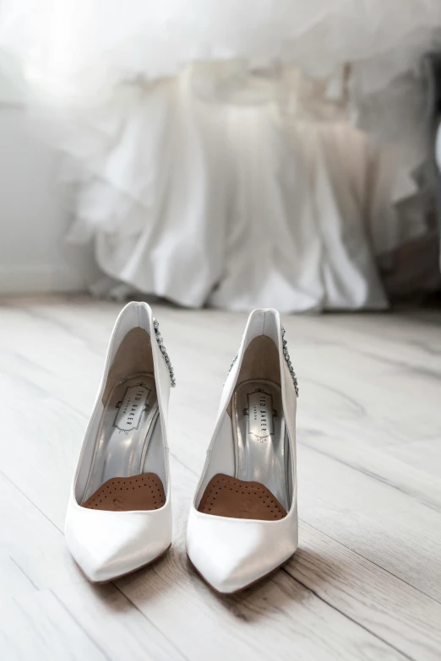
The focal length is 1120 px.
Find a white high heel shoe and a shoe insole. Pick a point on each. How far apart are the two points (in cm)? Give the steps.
White high heel shoe: at (250, 467), depth ≈ 87.8 cm
Shoe insole: at (254, 458), depth ≈ 88.2 cm
Gap in the image plane ≈ 0.7 cm
Depth gap = 88.2 − 87.8 = 0.4 cm
Total distance = √(gap in the image plane² + depth gap²) = √(0.7² + 0.4²) = 0.8 cm
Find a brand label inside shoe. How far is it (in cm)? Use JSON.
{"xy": [260, 414], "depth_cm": 90.6}
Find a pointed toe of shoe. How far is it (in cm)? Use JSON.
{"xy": [237, 549], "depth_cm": 77.3}
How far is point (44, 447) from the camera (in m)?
1.021
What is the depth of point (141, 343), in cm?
91.9
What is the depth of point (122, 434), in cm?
89.7
